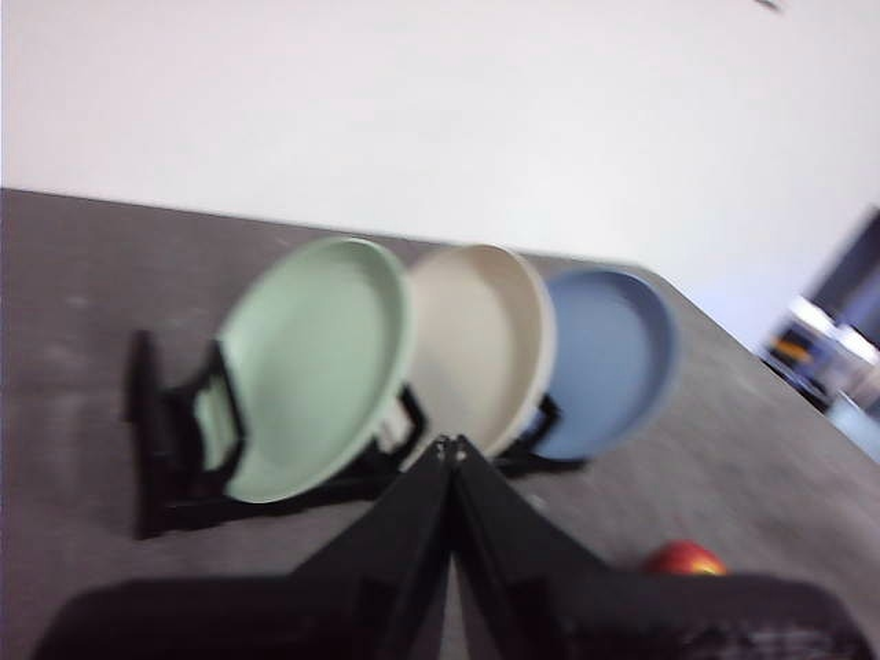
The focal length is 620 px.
Input: If the gripper and the apple were listed in the camera's left-to-right order, would the apple come last?
Output: yes
Input: Hit the apple from its right side, as seen in the image: would it move toward the picture's middle?
Output: yes
